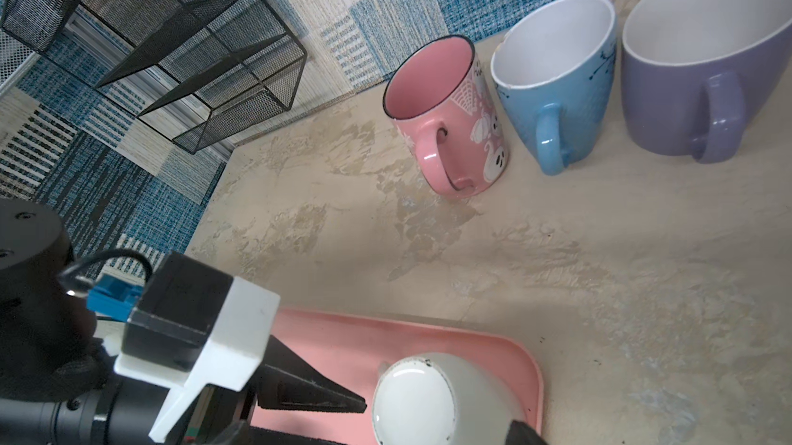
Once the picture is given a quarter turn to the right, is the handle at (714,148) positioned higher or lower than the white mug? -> Lower.
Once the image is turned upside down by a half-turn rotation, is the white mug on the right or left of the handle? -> Right.
